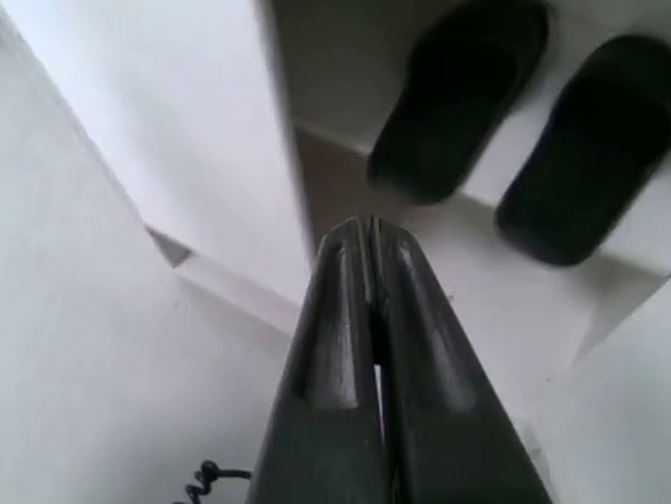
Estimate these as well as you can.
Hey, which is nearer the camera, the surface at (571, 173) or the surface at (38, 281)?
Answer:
the surface at (571, 173)
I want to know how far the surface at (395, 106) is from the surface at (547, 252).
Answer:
6.4 inches
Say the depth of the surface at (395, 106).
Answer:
16.9 inches
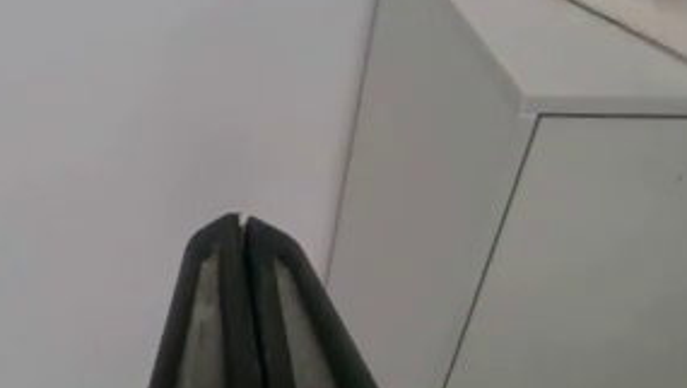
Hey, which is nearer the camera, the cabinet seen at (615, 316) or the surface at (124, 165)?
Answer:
the cabinet seen at (615, 316)
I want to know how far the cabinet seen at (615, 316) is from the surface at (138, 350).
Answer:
18.3 inches
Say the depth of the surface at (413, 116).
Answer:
20.3 inches
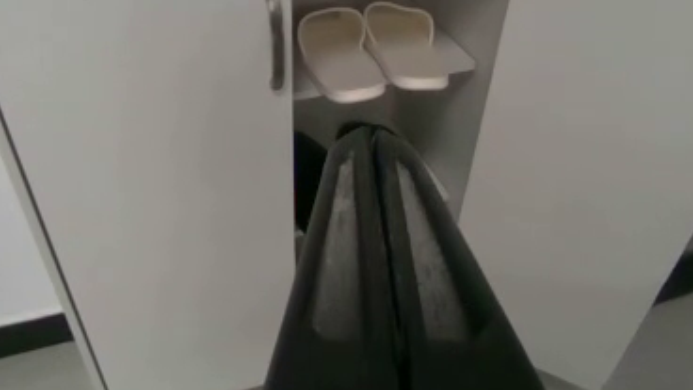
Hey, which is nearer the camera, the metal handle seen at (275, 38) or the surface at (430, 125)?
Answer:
the metal handle seen at (275, 38)
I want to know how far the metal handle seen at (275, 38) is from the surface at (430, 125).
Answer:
13.6 inches
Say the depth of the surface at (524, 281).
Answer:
30.3 inches
